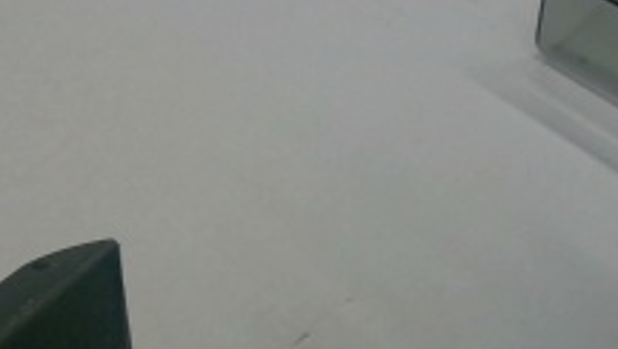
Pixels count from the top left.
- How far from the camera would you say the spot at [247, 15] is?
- 277 mm.
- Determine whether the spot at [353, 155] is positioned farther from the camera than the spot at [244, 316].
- Yes.
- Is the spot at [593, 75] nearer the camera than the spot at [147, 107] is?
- Yes.
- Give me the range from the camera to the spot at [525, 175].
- 208 mm.
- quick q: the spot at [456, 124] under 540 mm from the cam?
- Yes.
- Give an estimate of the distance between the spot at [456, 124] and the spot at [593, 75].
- 51 mm.
